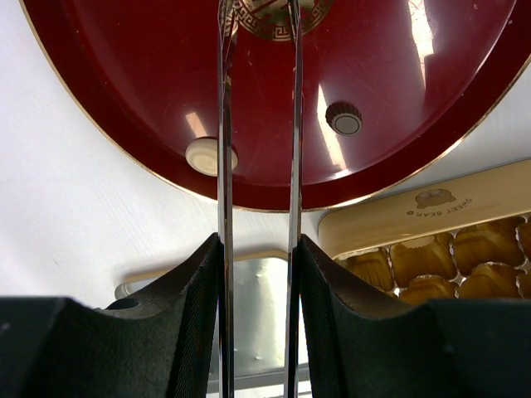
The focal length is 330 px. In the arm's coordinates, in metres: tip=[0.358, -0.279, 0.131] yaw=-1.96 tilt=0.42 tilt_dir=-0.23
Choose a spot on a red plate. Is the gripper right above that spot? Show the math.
Red plate: pixel (425, 66)
Spot straight below the gripper: (270, 159)
Offset right in the image ≈ 0.100 m
Offset up in the image ≈ 0.068 m
Image right, in the arm's axes = (cos(yaw), sin(yaw)) = (cos(-1.96), sin(-1.96)) = (-0.379, -0.925)
Image up, in the arm's axes = (-sin(yaw), cos(yaw)) = (0.925, -0.379)
Move = offset right * image right + offset up * image up = 0.100 * (-0.379, -0.925) + 0.068 * (0.925, -0.379) = (0.025, -0.118) m
Goal = tip + move = (0.358, -0.279) + (0.025, -0.118) = (0.383, -0.397) m
Distance to move = sqrt(0.025^2 + (-0.118)^2) = 0.121 m
Lined up (within 0.02 m)? 0.121 >= 0.02, so no
